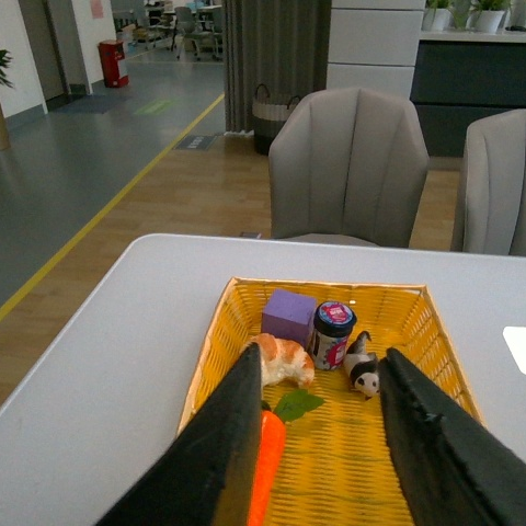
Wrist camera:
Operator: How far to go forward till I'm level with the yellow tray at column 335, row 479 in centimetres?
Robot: 18.4 centimeters
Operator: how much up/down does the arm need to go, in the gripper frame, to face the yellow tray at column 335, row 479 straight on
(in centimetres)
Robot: down by 31.5 centimeters
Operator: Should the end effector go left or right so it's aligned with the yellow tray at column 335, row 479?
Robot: right
